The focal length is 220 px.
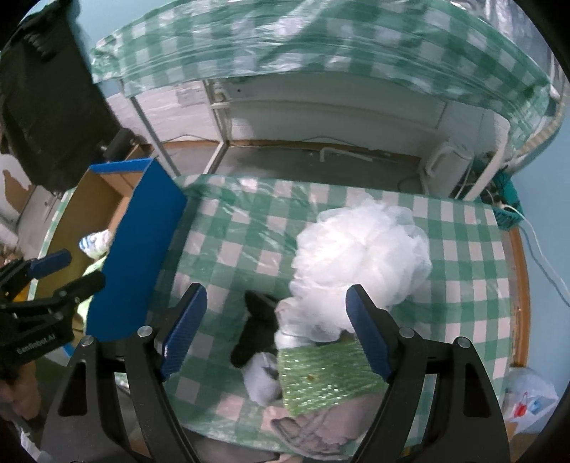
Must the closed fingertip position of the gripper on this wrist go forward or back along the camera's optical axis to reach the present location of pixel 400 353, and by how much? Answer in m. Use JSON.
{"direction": "back", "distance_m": 0.068}

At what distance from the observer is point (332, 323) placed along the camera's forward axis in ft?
0.627

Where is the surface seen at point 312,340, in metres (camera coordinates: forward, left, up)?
(0.211, -0.038, -0.117)

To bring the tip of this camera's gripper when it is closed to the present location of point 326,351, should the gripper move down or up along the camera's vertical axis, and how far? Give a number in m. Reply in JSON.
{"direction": "down", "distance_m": 0.086}

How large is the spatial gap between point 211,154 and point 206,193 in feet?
2.290

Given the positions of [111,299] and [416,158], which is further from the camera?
[416,158]

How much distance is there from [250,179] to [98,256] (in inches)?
13.12

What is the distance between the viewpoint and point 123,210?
383 millimetres

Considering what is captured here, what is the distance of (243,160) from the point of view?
0.923m

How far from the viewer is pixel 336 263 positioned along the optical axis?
0.194 metres

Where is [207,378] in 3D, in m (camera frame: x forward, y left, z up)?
(0.229, 0.090, -0.192)

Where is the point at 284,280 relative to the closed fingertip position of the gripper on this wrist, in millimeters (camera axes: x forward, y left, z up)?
(167, -10, -31)

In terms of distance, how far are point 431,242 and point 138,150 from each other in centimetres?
130.6

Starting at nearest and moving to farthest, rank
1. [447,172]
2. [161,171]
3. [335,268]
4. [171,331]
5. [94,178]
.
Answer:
[171,331] → [335,268] → [161,171] → [94,178] → [447,172]

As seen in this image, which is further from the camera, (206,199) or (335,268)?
(206,199)

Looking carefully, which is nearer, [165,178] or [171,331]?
[171,331]

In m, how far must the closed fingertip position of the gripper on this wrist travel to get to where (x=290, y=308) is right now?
0.103

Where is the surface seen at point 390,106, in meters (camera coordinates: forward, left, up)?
(0.607, -0.402, 0.438)

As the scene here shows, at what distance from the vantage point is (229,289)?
0.956ft

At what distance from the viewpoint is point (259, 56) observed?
0.245 m

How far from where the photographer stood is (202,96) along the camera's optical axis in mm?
750

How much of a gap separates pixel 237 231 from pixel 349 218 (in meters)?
0.175

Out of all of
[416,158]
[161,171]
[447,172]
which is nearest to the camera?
[161,171]

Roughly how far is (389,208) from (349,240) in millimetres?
81

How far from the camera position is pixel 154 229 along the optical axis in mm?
285

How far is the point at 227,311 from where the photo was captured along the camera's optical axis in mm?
277

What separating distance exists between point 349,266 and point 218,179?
0.270 m
